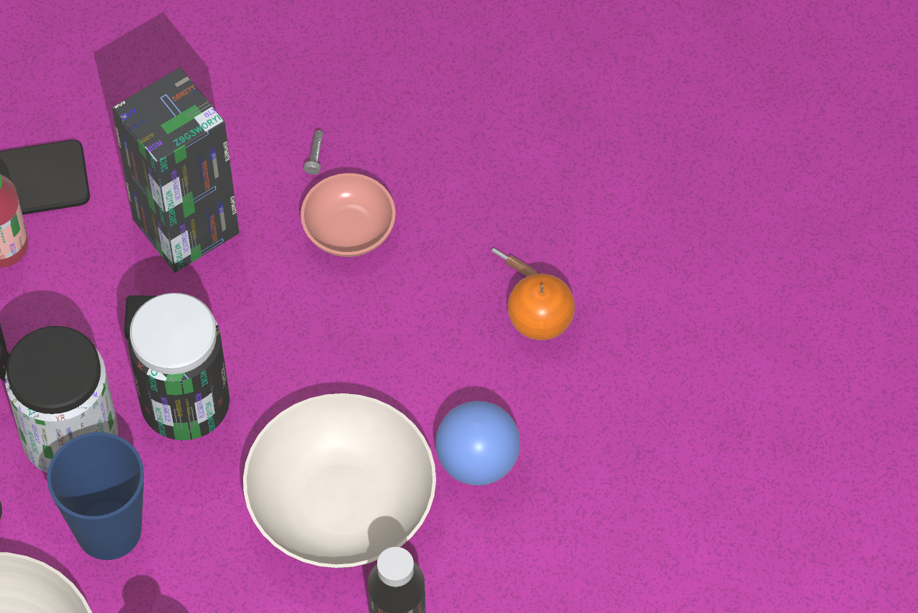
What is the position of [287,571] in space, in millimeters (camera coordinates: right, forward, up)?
(-147, 2703, -228)

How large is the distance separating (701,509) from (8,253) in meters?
0.665

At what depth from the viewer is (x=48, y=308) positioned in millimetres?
2829

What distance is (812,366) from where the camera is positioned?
9.176ft

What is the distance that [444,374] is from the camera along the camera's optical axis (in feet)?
9.169

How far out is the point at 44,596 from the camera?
2659 millimetres

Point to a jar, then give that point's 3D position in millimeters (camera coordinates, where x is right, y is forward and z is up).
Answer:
[57,391], at (-337, 2638, -71)

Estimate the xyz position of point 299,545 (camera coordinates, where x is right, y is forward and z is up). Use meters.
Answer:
(-0.137, 2.698, -0.205)

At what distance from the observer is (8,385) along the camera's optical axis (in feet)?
8.731

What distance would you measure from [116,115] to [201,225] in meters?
0.151

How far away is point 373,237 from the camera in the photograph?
2.857 metres

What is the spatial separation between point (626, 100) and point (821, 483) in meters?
0.427

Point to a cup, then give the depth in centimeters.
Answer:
(100,492), 271.7 centimeters

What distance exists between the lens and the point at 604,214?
2874mm

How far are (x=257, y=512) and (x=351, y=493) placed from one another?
89 mm

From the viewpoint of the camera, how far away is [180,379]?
8.724ft
